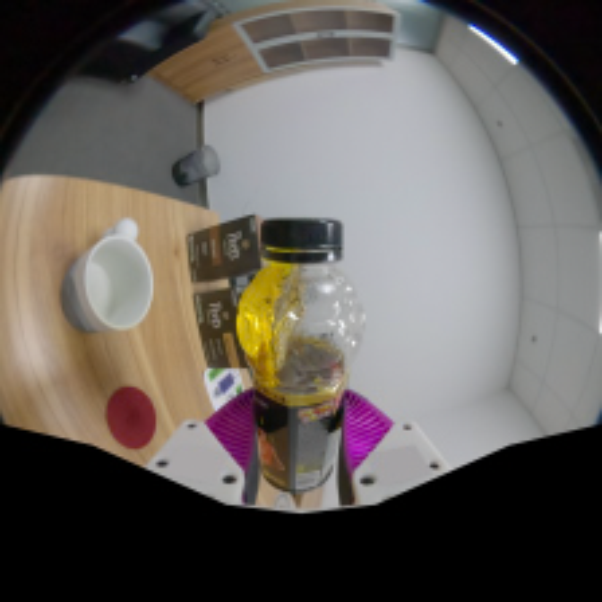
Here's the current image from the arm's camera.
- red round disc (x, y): (133, 412)
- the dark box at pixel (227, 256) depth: 39.2 centimetres.
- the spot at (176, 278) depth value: 36.8 centimetres.
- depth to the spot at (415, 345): 157.7 centimetres.
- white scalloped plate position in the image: Not found.
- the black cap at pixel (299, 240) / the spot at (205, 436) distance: 9.2 centimetres.
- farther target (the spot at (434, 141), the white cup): The spot at (434, 141).
